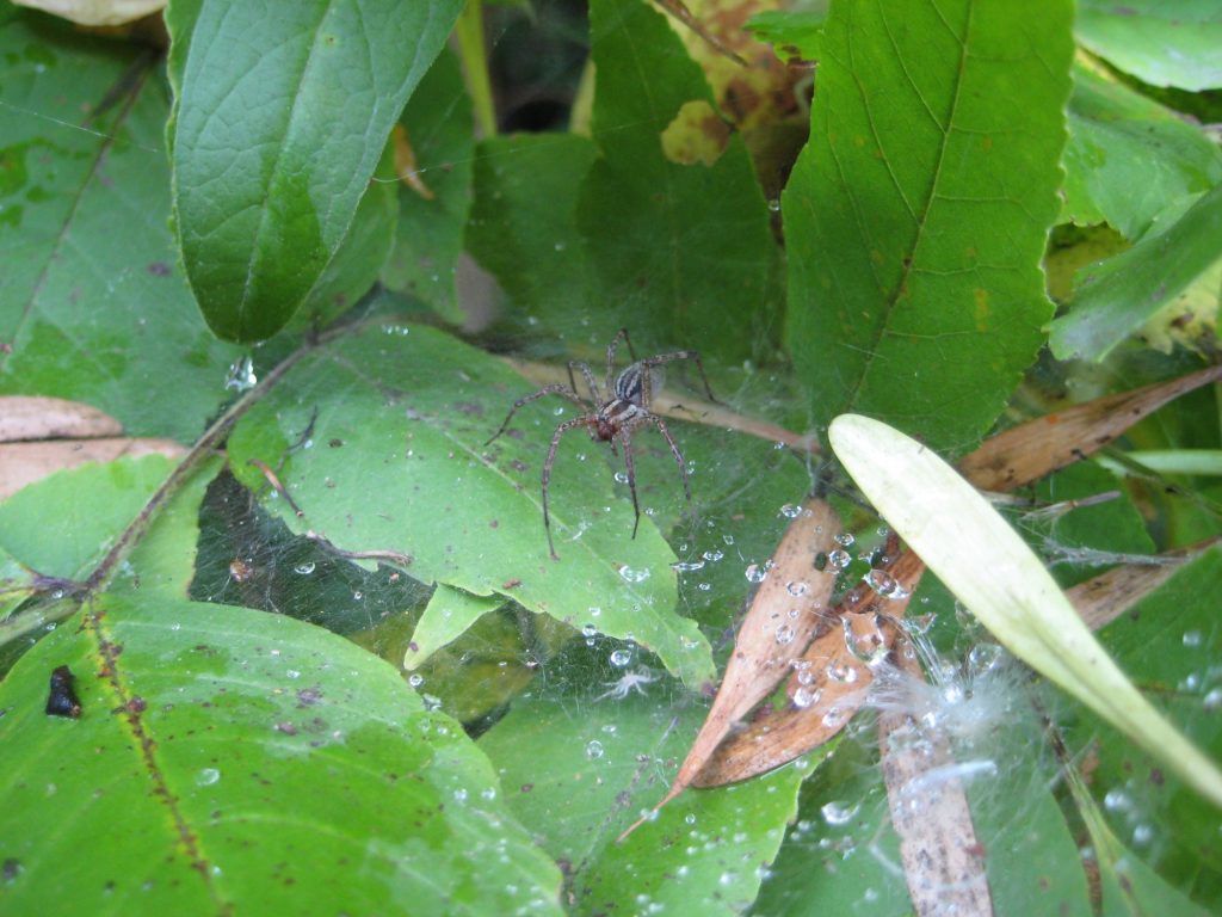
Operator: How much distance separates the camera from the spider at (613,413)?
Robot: Its depth is about 15.9 cm.
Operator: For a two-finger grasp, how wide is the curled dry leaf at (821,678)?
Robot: About 0.7 cm across.
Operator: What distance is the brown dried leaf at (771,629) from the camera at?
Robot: Its depth is about 12.5 cm.
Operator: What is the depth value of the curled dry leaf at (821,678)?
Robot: The camera is 12.3 cm from the curled dry leaf at (821,678).
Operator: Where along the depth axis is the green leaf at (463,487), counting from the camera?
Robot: About 12.8 cm from the camera.
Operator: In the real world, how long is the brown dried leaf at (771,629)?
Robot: 3.1 cm.
